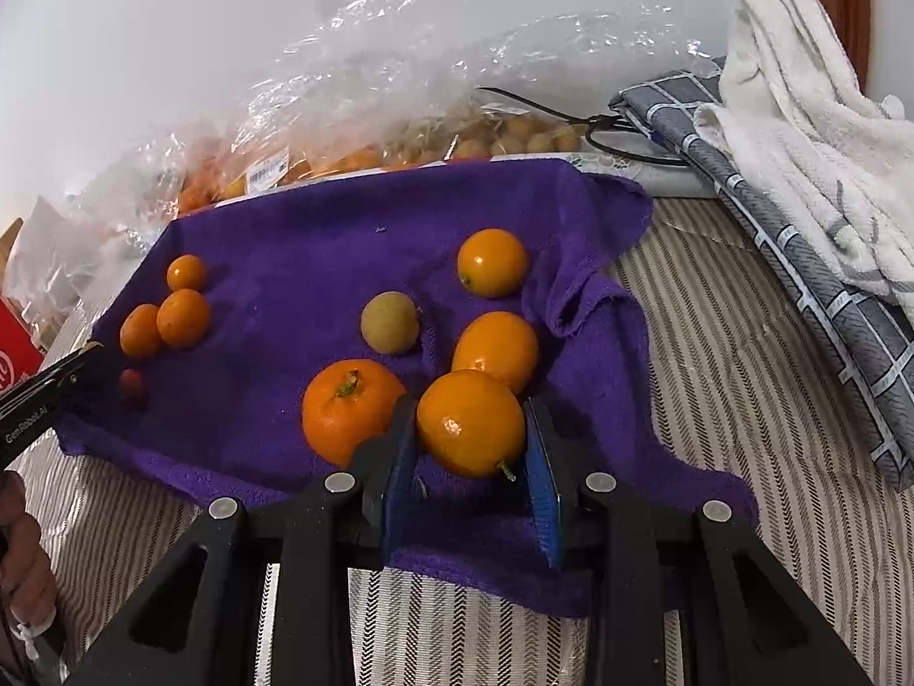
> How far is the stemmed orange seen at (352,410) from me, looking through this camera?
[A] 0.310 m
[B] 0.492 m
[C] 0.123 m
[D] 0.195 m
[C] 0.123 m
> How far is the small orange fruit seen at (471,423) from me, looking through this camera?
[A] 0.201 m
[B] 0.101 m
[B] 0.101 m
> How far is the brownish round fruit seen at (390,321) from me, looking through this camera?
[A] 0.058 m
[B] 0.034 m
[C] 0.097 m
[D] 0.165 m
[D] 0.165 m
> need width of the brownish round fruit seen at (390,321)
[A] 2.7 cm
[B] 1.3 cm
[A] 2.7 cm
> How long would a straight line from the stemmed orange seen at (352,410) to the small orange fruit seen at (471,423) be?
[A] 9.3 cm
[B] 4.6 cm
[B] 4.6 cm
